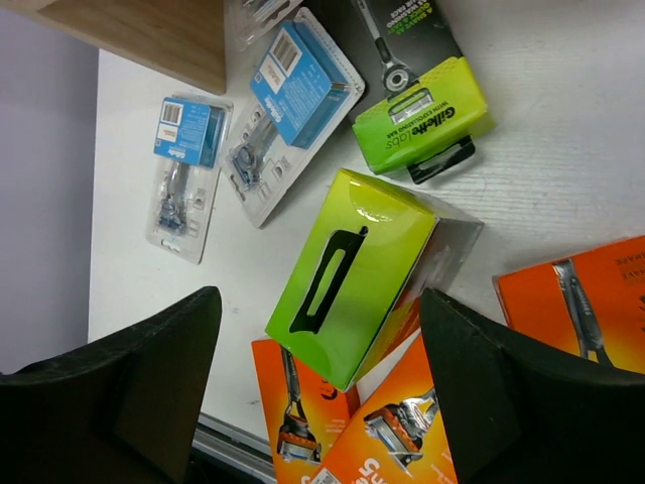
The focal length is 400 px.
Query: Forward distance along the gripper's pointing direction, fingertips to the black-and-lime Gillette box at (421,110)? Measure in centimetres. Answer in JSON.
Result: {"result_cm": 18.6}
